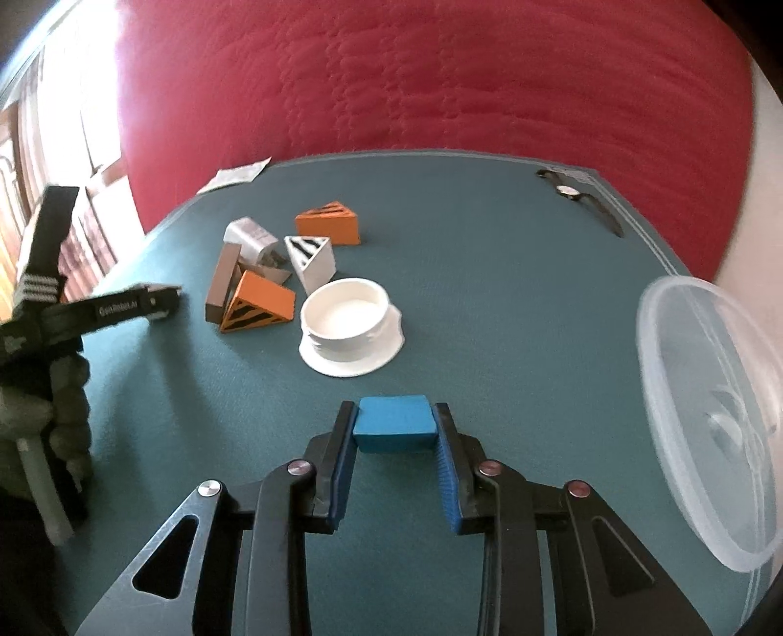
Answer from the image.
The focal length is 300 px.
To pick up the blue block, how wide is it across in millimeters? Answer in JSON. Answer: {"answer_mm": 30}
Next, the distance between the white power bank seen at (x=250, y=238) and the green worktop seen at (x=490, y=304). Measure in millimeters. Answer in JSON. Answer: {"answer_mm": 197}
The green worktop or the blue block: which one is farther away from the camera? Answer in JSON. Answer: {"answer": "green worktop"}
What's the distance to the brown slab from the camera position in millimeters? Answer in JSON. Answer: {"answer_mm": 193}
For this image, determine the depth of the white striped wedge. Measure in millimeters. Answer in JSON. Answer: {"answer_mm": 196}
